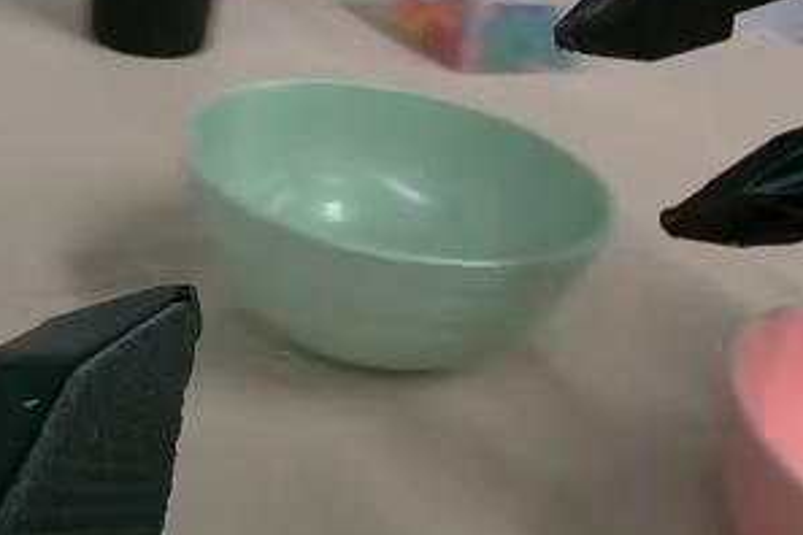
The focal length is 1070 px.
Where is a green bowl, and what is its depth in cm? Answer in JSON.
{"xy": [396, 222], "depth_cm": 37.3}
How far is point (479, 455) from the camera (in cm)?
29.4
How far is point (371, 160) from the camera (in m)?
0.38
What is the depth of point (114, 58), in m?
0.53
